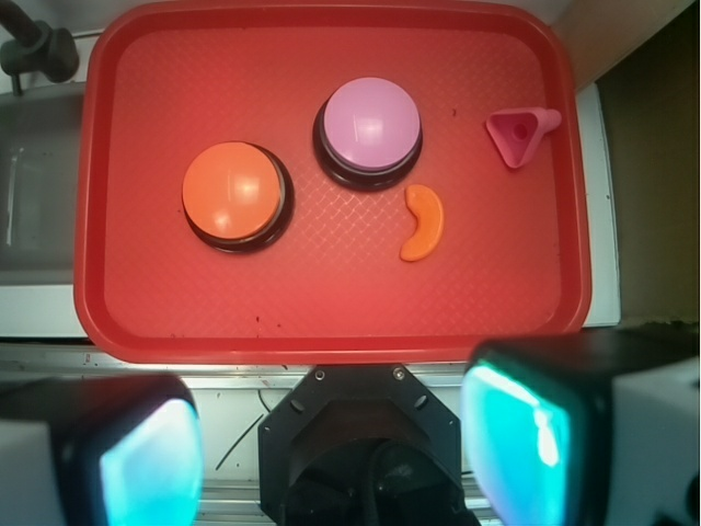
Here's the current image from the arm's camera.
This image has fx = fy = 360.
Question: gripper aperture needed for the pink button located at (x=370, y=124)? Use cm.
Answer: Approx. 7.3 centimeters.

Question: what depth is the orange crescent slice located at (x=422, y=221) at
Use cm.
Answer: Approx. 28.8 centimeters.

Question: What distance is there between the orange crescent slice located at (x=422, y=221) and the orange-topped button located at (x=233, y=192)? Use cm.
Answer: Approx. 14.6 centimeters.

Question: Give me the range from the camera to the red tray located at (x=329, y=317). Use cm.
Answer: Approx. 28.8 centimeters.

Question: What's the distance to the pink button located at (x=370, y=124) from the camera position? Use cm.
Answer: Approx. 26.1 centimeters.

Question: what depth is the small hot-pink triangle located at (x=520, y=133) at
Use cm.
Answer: Approx. 28.6 centimeters.

